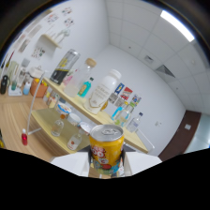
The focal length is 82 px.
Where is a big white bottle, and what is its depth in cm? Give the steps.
Pixel: (104, 91)
Edge pixels: (89, 110), (117, 71)
Span in pixels = √((117 - 89)² + (110 - 71)²) = 48 px
Real span ≈ 14.3 cm
Distance from the camera = focal length · real span / span in pixels = 82 · 14.3 / 48 = 24.4 cm
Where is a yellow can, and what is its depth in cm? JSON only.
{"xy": [107, 149], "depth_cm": 8.8}
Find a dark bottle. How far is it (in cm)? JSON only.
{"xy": [65, 67], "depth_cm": 24.0}
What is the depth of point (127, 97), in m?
2.018
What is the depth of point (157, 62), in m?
1.502
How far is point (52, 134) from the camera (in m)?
0.254
